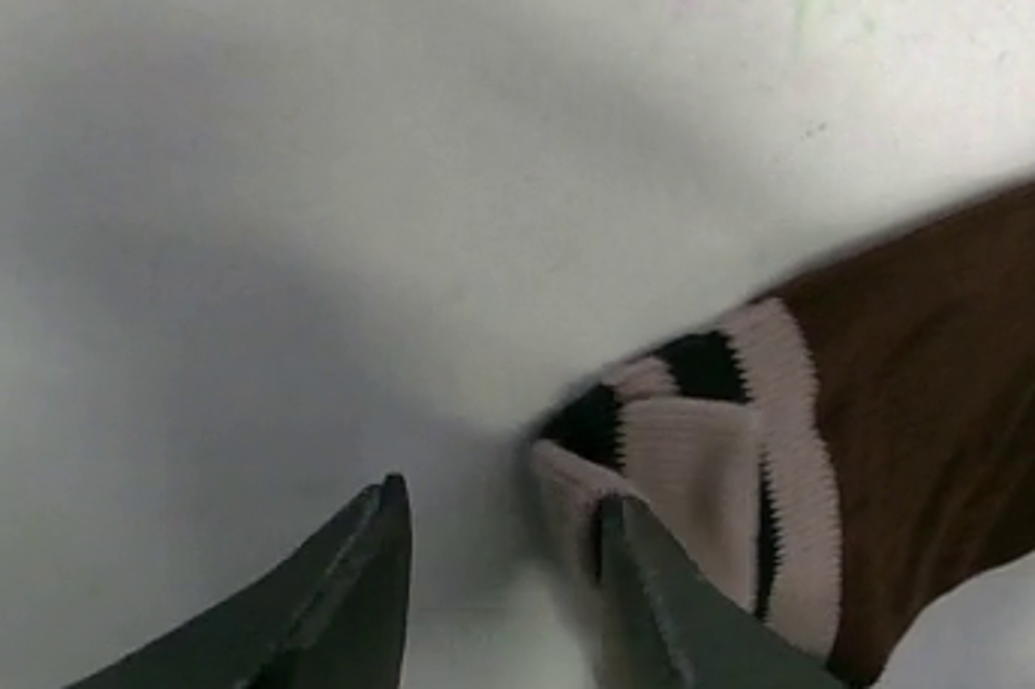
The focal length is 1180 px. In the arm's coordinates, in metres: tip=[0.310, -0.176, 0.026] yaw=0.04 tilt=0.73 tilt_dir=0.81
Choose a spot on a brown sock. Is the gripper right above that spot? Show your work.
Brown sock: at (1024, 374)
Spot straight below the gripper: (439, 461)
Error right in the picture: about 0.114 m
Error up in the picture: about -0.009 m (as if seen from straight overhead; perspective puts the point's pixel above the landing spot)
Picture right, in the arm's axes = (cos(yaw), sin(yaw)) = (cos(0.04), sin(0.04)) = (0.999, 0.040)
Picture up, in the arm's axes = (-sin(yaw), cos(yaw)) = (-0.040, 0.999)
Move = error right * picture right + error up * picture up = 0.114 * (0.999, 0.040) + (-0.009) * (-0.040, 0.999) = (0.114, -0.004) m
New position = tip + move = (0.310, -0.176) + (0.114, -0.004) = (0.424, -0.180) m
Length of the move = sqrt(0.114^2 + (-0.004)^2) = 0.114 m
Lined up (within 0.02 m)? 0.114 >= 0.02, so no
